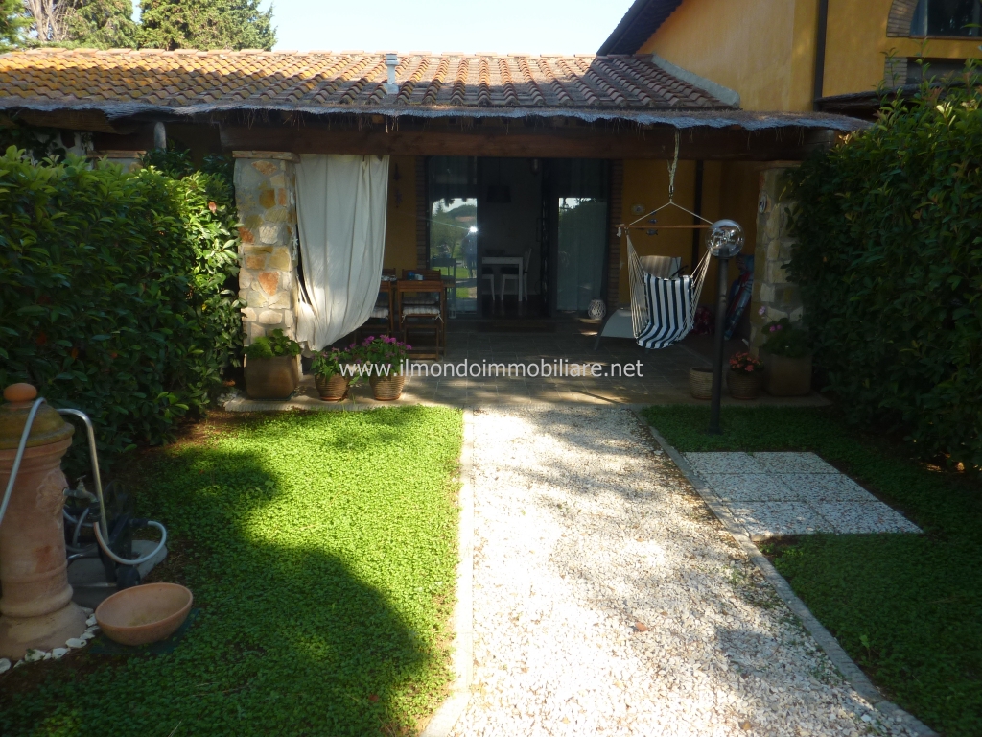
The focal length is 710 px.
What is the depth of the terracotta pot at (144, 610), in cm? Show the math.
Edges: (97, 623), (192, 603)
Actual size ≈ 34.2 cm
Size in pixels = √((192 − 97)² + (623 − 603)²) = 97 px
Distance from the camera = focal length × actual size / size in pixels = 710 × 34.2 / 97 = 250.3 cm
